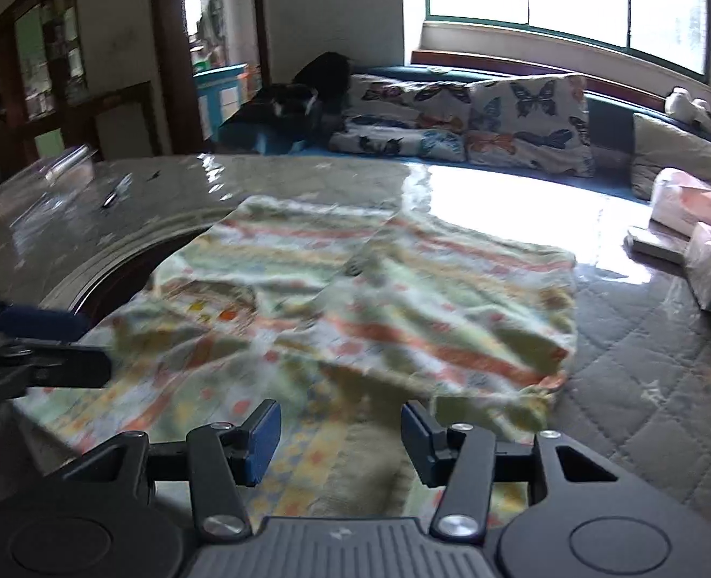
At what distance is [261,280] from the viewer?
302 millimetres

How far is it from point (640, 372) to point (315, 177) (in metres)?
0.422

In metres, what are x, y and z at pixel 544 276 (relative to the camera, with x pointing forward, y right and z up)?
(0.286, 0.147, 0.011)

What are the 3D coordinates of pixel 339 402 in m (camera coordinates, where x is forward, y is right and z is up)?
(0.188, -0.007, -0.055)

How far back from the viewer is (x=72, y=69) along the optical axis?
241.4 centimetres

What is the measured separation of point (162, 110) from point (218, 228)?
260.8cm

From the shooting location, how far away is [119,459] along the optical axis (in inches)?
2.88

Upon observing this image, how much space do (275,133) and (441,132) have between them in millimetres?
722

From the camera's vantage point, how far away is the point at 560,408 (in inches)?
7.60

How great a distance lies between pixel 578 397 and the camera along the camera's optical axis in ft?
0.652

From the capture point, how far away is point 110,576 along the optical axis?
3.6cm

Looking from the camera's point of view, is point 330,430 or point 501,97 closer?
point 330,430

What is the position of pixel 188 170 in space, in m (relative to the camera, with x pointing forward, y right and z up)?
(0.564, -0.256, 0.186)

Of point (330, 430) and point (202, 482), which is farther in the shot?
point (330, 430)

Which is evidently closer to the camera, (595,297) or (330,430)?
(330,430)

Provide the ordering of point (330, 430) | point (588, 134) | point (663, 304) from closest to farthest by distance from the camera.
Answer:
1. point (330, 430)
2. point (663, 304)
3. point (588, 134)

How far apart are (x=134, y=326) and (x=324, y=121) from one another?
1.747 meters

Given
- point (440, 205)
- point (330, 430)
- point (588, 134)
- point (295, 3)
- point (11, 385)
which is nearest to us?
point (11, 385)

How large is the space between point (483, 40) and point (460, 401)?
2602mm

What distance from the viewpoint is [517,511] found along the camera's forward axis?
0.438 ft

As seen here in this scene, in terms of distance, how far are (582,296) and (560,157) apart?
1.565 meters

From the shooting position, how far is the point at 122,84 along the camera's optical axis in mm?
2283

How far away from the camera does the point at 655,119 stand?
138.4 cm
